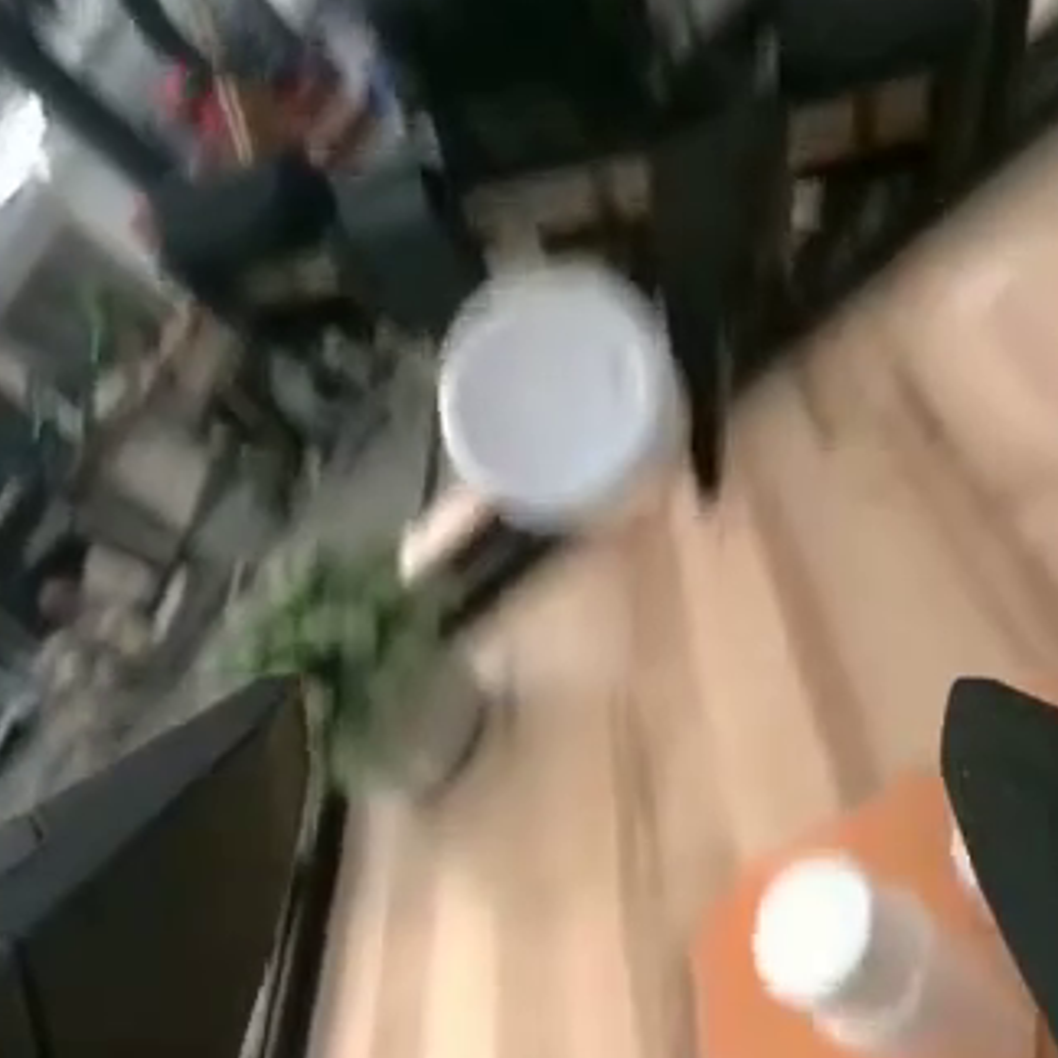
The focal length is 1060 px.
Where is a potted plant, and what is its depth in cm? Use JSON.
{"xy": [341, 628], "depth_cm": 52.7}
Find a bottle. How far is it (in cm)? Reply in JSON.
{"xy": [899, 991], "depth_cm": 24.9}
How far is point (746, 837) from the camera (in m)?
0.403
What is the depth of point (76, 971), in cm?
6.2
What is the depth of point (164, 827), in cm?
7.3
